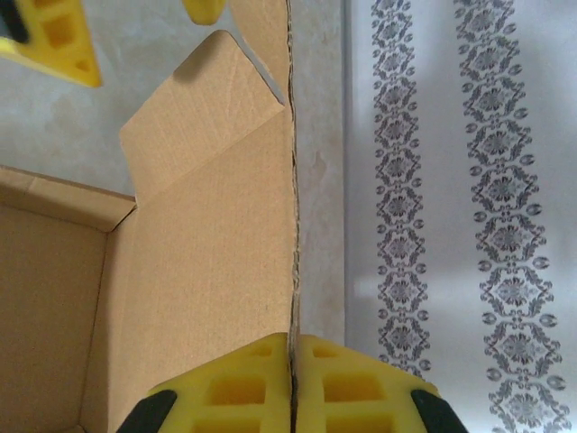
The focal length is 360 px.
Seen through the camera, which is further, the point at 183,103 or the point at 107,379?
the point at 107,379

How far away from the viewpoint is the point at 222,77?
0.522 ft

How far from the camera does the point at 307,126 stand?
0.491m

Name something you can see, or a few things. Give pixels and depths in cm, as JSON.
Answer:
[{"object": "lid", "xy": [216, 271], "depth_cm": 16.1}]

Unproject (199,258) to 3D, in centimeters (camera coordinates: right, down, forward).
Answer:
(-4.4, 1.9, 17.4)

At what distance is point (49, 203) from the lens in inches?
8.91

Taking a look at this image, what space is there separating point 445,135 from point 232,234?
0.414 meters

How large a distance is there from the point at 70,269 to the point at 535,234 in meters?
0.446

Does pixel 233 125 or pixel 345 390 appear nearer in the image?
pixel 345 390

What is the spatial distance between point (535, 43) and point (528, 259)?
260 millimetres

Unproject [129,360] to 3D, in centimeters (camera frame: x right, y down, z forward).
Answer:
(-9.3, 8.2, 20.6)

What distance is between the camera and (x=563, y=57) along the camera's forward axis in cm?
40.0

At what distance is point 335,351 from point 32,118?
28.1cm

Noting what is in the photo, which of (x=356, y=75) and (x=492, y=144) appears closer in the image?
(x=492, y=144)

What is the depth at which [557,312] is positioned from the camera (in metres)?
0.359

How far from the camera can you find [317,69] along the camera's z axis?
53.1 centimetres

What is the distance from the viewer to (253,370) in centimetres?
7.1

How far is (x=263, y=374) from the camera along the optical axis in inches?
2.75
